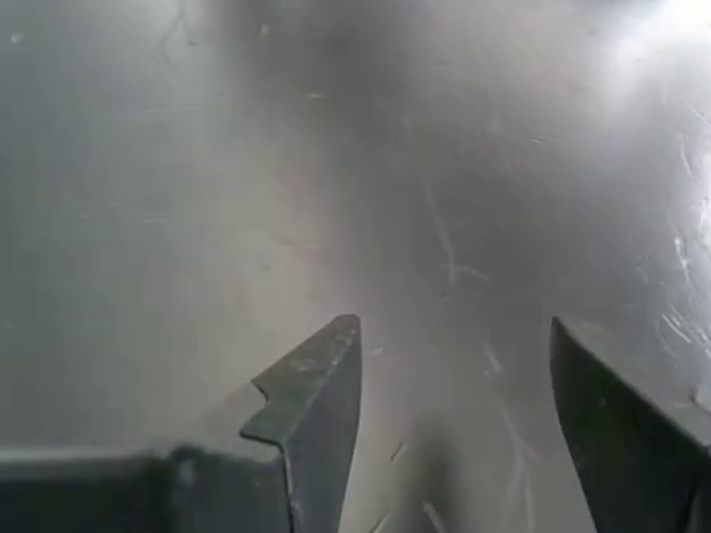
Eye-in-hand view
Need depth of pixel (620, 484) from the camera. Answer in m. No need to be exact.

0.08 m

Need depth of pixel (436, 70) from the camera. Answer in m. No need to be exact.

0.21 m

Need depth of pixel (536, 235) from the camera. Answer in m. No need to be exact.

0.17 m

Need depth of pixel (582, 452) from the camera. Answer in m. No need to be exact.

0.09 m

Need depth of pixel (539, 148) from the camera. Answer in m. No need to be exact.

0.20 m

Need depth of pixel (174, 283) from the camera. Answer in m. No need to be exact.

0.14 m

